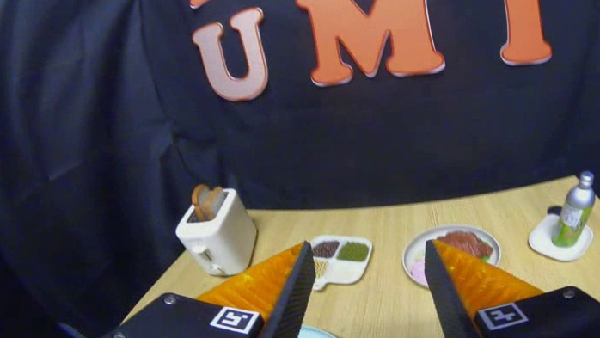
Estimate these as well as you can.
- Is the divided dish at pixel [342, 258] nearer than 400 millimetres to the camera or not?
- no
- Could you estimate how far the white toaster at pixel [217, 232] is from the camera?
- Its depth is about 58.9 centimetres.
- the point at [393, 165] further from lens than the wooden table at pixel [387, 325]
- yes
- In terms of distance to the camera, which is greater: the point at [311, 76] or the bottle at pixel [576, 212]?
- The point at [311, 76] is further away.
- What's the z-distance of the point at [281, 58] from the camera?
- It's about 71.8 centimetres away.
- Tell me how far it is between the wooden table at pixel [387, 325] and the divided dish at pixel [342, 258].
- Looks like 21.8 centimetres.
